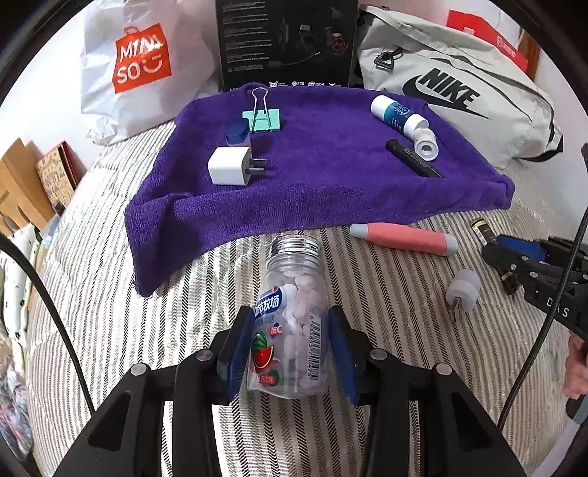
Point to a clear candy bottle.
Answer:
[290,319]

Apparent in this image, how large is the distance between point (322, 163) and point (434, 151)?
131 millimetres

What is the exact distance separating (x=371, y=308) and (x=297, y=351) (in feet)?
0.208

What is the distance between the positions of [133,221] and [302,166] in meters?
0.142

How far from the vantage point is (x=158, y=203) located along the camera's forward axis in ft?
0.370

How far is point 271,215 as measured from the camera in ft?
0.451

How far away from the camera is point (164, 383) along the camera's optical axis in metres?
0.063

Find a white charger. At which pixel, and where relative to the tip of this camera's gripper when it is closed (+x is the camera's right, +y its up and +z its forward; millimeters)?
[230,171], offset (-45, 98, 27)

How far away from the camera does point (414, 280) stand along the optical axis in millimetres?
136

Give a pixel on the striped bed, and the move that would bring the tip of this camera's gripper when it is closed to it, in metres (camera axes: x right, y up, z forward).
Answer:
(363,420), offset (0.039, -0.053, -0.039)

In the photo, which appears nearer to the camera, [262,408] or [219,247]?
[262,408]

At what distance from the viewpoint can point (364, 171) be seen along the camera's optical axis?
0.185m

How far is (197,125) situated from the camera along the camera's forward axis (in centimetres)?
20.6

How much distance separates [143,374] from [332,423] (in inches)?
3.63

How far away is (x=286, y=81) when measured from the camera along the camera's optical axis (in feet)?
0.935

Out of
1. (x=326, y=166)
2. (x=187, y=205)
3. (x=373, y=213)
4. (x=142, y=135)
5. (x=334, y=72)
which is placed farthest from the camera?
(x=334, y=72)

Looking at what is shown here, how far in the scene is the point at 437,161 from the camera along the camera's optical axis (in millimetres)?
203

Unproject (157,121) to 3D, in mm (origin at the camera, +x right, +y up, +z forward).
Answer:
(-201, 200, 251)

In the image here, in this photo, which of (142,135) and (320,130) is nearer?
(320,130)

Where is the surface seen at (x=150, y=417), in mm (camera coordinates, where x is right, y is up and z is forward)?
(-45, -52, 47)
